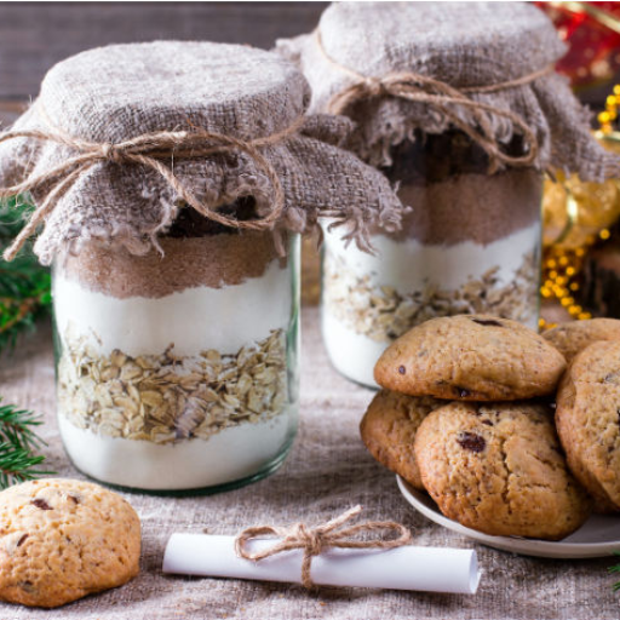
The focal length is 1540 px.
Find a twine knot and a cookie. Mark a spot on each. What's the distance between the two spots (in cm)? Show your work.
Twine knot: pixel (320, 539), depth ≈ 48.6 cm
Cookie: pixel (471, 361), depth ≈ 49.4 cm
Gap across the image ≈ 7.4 cm
Depth gap = 49.4 − 48.6 = 0.8 cm
Distance = √(gap across the image² + depth gap²) = √(7.4² + 0.8²) = 7.4 cm
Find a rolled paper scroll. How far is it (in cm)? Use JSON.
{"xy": [328, 563], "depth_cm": 48.3}
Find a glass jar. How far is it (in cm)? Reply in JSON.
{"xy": [179, 357], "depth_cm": 51.7}
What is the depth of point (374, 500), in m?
0.54
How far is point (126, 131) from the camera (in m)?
0.48
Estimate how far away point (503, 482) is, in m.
0.48
